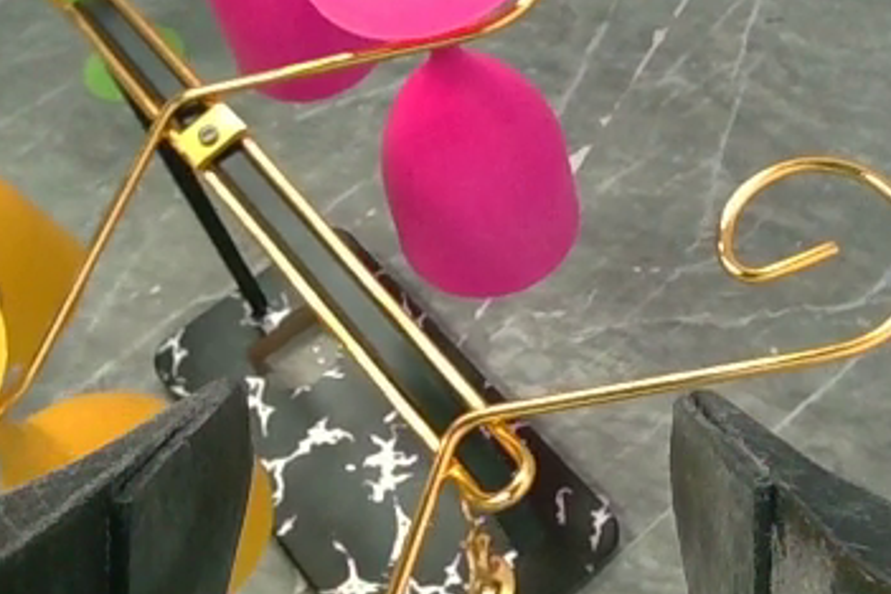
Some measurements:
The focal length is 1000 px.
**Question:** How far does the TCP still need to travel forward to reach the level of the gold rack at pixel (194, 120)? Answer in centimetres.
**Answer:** 16.2 centimetres ahead.

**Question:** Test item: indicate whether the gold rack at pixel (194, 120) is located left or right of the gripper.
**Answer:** I'm going with left.

